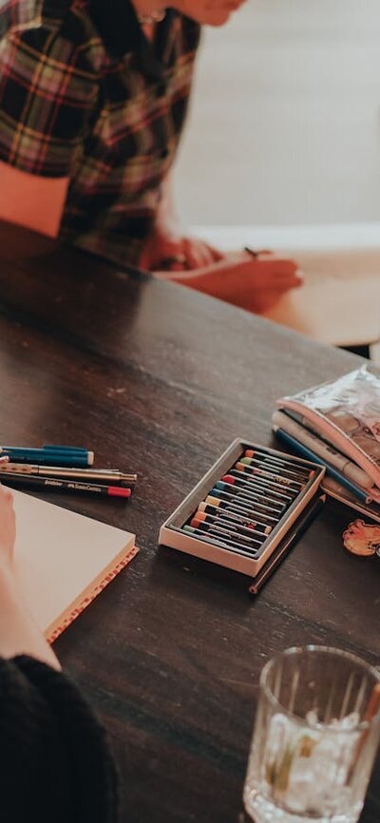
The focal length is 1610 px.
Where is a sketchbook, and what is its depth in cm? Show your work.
Pixel: (64, 560)
Endpoints: (58, 507), (69, 622)
Size in pixels = √((69 - 58)² + (622 - 507)²) = 116 px
Actual size ≈ 9.7 cm
Depth = focal length · actual size / size in pixels = 1610 · 9.7 / 116 = 134.6 cm
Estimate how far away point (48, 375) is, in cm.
162.7
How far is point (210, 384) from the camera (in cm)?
166.6
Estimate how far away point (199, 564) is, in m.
1.36
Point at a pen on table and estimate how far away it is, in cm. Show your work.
Pixel: (287, 543)
Endpoints: (250, 592), (324, 494)
Size in pixels = √((324 - 250)² + (592 - 494)²) = 123 px
Actual size ≈ 10.8 cm
Depth = focal length · actual size / size in pixels = 1610 · 10.8 / 123 = 141.4 cm
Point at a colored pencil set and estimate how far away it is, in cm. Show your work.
Pixel: (245, 507)
Endpoints: (171, 546), (319, 467)
Size in pixels = √((319 - 171)² + (546 - 467)²) = 168 px
Actual size ≈ 14.9 cm
Depth = focal length · actual size / size in pixels = 1610 · 14.9 / 168 = 142.8 cm
